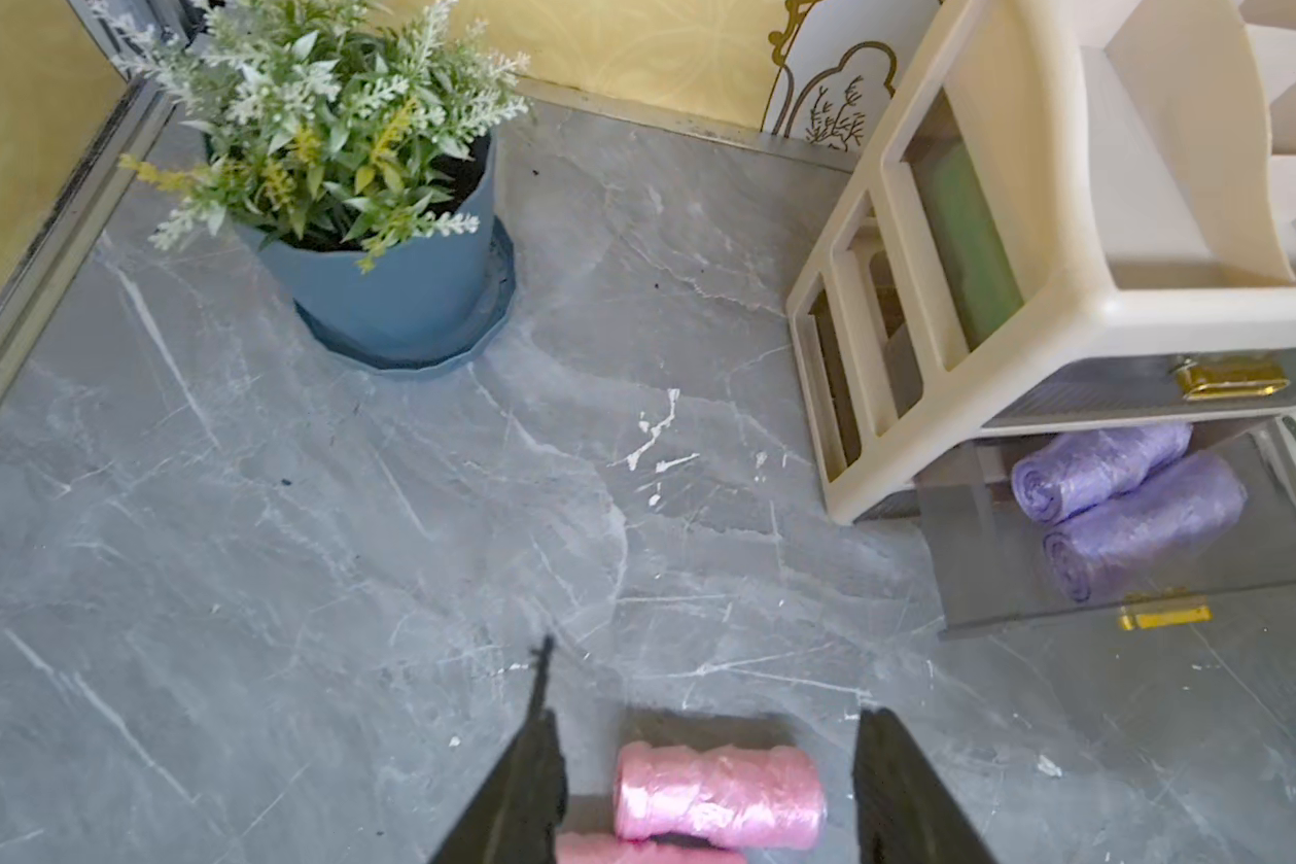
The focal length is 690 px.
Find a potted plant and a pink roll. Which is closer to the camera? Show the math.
Potted plant: pixel (342, 111), depth ≈ 29.1 cm
Pink roll: pixel (740, 798), depth ≈ 33.5 cm
Comparison: 29.1 < 33.5
Closer: potted plant
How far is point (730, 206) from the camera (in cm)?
53.7
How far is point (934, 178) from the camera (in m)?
0.328
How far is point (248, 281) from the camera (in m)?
0.432
